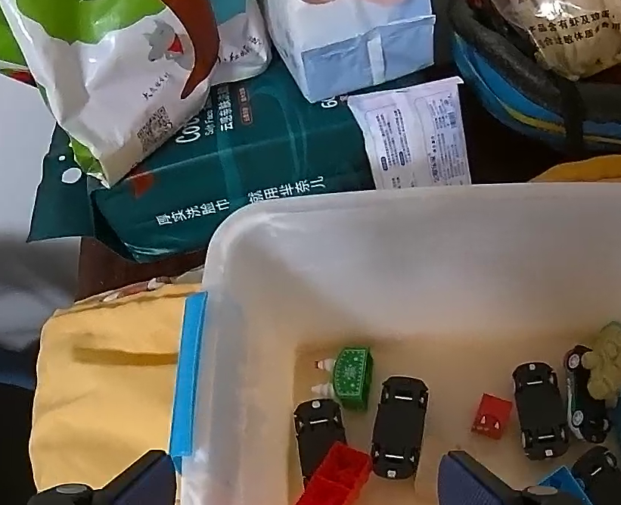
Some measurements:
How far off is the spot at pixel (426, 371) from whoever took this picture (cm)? 35.7
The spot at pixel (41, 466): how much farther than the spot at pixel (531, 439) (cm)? 5.3
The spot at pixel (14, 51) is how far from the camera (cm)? 35.8
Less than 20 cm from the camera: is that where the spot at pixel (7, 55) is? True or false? false
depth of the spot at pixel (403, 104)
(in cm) 37.8
